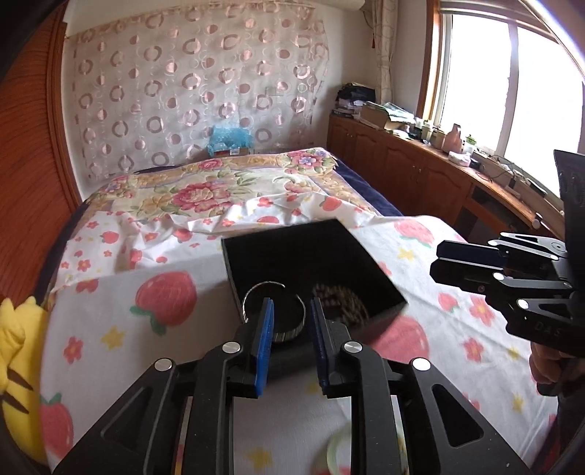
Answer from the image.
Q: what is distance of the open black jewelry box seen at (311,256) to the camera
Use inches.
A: 10 in, roughly.
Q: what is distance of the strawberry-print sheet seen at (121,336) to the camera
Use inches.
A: 7 in, roughly.
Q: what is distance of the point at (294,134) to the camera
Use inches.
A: 74 in, roughly.
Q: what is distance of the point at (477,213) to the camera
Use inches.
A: 36 in, roughly.
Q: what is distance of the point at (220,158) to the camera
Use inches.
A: 48 in, roughly.
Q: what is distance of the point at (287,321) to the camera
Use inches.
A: 8 in, roughly.
